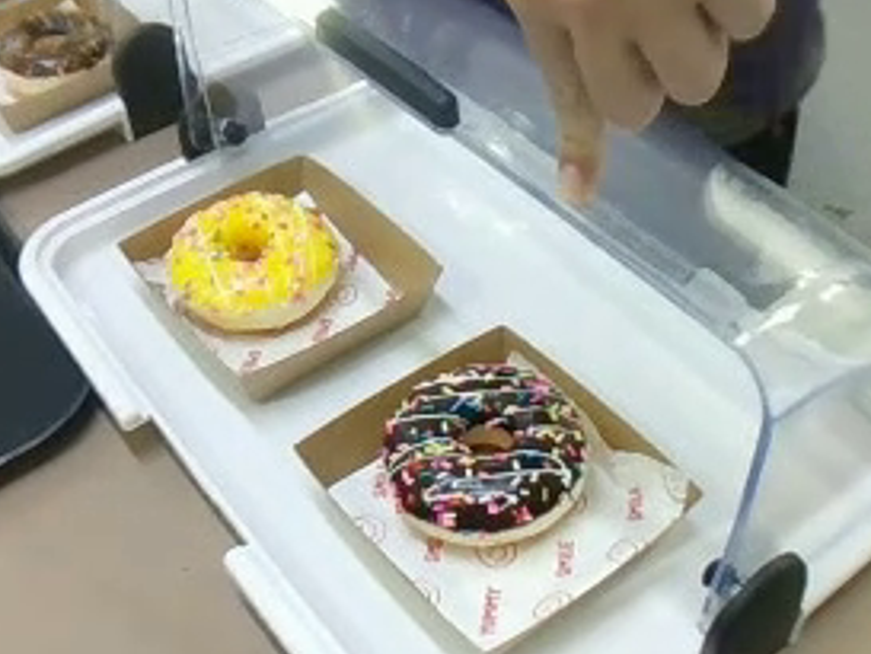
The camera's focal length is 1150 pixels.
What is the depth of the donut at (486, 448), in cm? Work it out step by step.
True size ~ 9.1 cm
Edges: (384, 454), (585, 454)
Size in pixels = 585 - 384 = 201 px
Depth = focal length * true size / size in pixels = 1150 * 9.1 / 201 = 52.1 cm
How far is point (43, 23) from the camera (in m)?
0.82
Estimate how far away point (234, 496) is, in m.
0.55
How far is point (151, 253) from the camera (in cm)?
65.1
